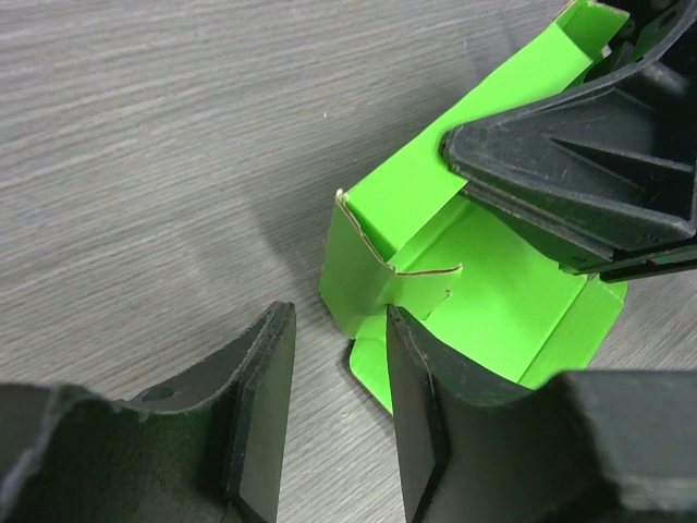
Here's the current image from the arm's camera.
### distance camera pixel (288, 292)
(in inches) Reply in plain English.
Around 7.4 inches.

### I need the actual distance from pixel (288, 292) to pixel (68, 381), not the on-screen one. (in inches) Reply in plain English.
It's about 3.5 inches.

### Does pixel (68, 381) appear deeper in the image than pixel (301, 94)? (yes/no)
No.

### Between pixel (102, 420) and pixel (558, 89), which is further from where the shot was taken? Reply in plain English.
That would be pixel (558, 89).

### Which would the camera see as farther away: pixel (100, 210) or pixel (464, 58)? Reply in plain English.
The more distant is pixel (464, 58).

